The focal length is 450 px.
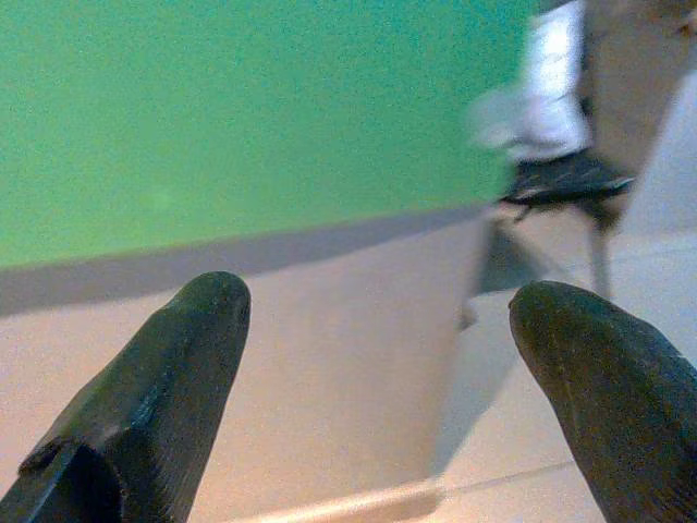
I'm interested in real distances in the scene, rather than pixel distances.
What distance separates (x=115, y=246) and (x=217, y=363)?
0.25 m

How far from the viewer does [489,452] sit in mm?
858

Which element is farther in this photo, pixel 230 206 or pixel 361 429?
pixel 361 429

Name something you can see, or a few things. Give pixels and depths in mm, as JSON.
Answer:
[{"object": "green panel", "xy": [239, 98], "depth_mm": 258}]

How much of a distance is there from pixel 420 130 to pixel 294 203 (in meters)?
0.10

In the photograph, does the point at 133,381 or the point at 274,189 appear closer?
the point at 133,381

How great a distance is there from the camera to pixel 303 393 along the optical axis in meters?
0.48

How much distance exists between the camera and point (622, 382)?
0.07 m

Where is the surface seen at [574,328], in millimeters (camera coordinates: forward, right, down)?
(82, 41, 13)

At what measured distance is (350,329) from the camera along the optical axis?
0.43 m

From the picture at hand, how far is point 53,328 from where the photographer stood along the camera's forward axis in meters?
0.34

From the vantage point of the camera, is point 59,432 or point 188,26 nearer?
point 59,432

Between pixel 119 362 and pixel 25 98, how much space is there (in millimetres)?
233

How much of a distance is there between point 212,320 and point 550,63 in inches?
44.27

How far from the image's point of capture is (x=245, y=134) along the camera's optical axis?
0.889 ft

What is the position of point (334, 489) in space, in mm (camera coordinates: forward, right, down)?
(644, -25, 333)

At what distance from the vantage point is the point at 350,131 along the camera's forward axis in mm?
288

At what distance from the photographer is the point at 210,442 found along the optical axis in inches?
3.27
